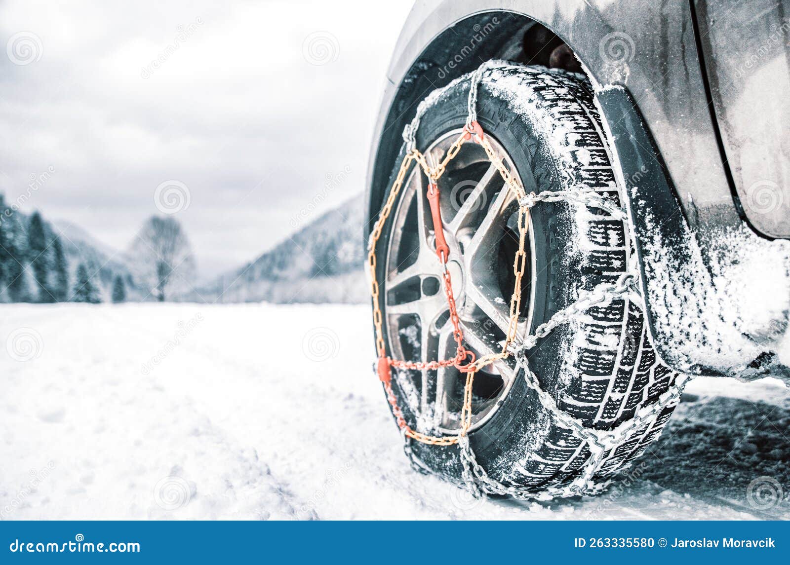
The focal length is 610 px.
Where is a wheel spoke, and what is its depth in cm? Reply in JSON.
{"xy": [443, 376], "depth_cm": 101.0}
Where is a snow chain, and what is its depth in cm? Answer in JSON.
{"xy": [509, 346], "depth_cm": 83.1}
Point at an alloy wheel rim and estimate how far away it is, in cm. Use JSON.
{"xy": [470, 278], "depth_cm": 93.2}
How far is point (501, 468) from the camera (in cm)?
85.4
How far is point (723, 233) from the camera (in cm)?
63.1
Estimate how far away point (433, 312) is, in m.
1.02
